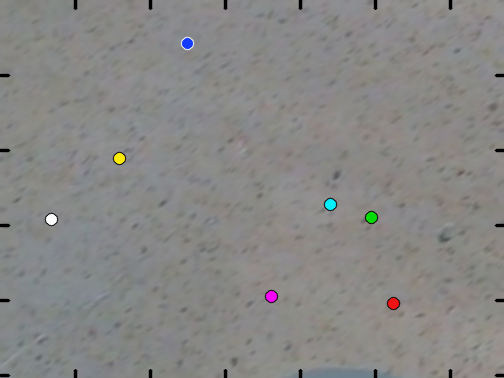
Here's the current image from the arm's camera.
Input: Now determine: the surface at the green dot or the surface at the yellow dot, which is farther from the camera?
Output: The surface at the yellow dot.
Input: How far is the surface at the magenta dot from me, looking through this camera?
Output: Roughly 34.1 cm.
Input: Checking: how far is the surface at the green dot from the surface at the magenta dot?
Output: Roughly 6.2 cm.
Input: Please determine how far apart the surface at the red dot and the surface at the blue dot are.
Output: Roughly 20.1 cm.
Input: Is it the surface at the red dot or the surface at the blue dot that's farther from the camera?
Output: The surface at the blue dot.
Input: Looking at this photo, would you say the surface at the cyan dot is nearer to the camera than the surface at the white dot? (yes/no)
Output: Yes.
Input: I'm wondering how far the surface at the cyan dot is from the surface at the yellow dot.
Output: Roughly 12.8 cm.
